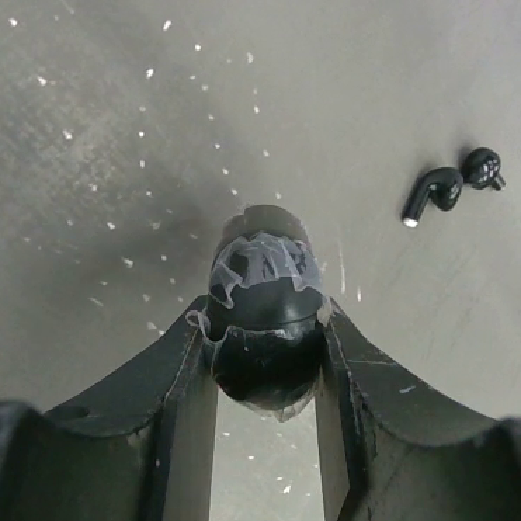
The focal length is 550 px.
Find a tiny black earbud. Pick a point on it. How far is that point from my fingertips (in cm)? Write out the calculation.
Where the fingertips would meet: at (266, 310), depth ≈ 14.9 cm
Tiny black earbud: at (438, 186), depth ≈ 22.6 cm
Ahead = object depth − fingertip depth = 22.6 − 14.9 = 7.7 cm
Right of the fingertips ≈ 7.2 cm
Down from the fingertips ≈ -4.1 cm
Distance = √(ahead² + right² + down²) = √(7.7² + 7.2² + (-4.1)²) = 11.3 cm
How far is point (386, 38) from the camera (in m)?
0.215
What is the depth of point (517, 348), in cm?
27.9
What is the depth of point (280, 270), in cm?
12.5
